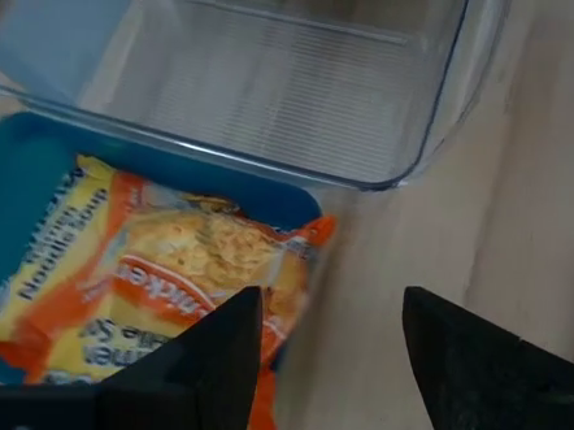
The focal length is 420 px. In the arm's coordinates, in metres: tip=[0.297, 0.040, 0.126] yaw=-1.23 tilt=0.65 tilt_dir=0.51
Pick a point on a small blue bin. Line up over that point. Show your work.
Small blue bin: at (31, 147)
Going straight down, the gripper lands at: (351, 338)
Gap right in the picture ≈ -0.172 m
Gap up in the picture ≈ 0.102 m
Picture right, in the arm's axes = (cos(yaw), sin(yaw)) = (cos(-1.23), sin(-1.23)) = (0.334, -0.942)
Picture up, in the arm's axes = (-sin(yaw), cos(yaw)) = (0.942, 0.334)
Move = gap right * picture right + gap up * picture up = -0.172 * (0.334, -0.942) + 0.102 * (0.942, 0.334) = (0.039, 0.196) m
Goal = tip + move = (0.297, 0.040) + (0.039, 0.196) = (0.336, 0.236) m
Length of the move = sqrt(0.039^2 + 0.196^2) = 0.200 m
Already lined up (within 0.02 m)? 0.200 >= 0.02, so no
